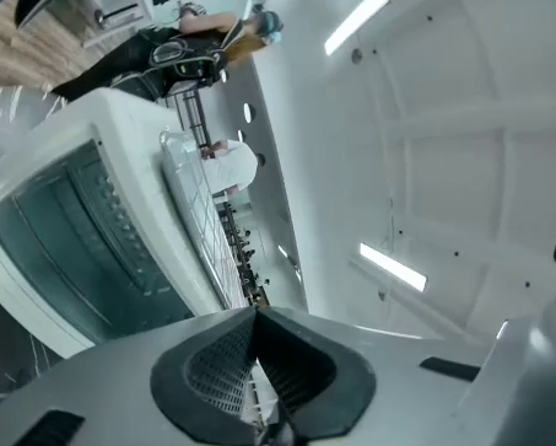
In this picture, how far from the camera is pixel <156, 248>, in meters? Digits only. 0.13
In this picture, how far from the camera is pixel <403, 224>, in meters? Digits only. 2.88
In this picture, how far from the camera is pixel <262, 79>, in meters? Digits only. 2.84
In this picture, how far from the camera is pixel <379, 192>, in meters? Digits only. 3.06
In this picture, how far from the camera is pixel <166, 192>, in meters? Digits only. 0.15
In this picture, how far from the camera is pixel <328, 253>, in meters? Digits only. 4.19
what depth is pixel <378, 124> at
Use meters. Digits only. 2.63
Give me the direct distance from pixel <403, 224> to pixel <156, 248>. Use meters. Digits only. 3.53
